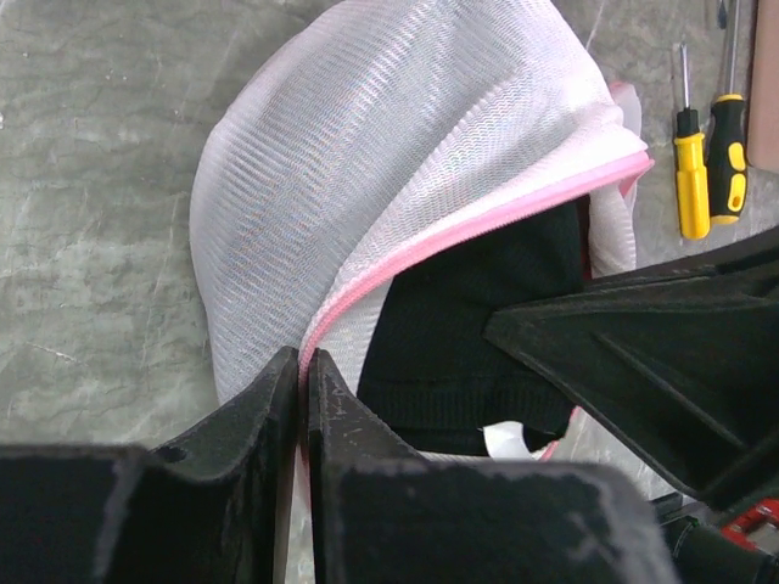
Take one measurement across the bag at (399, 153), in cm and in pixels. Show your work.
True size ~ 15.1 cm
Edges: (202, 298), (570, 28)
Size in pixels = sqrt((570 - 202)**2 + (298 - 28)**2) = 456 px
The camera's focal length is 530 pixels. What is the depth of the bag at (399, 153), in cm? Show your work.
Depth = focal length * true size / size in pixels = 530 * 15.1 / 456 = 17.6 cm
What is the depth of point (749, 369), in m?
0.14
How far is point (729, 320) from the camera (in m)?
0.14
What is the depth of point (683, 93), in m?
0.40
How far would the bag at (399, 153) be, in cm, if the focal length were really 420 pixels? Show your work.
Depth = focal length * true size / size in pixels = 420 * 15.1 / 456 = 13.9 cm
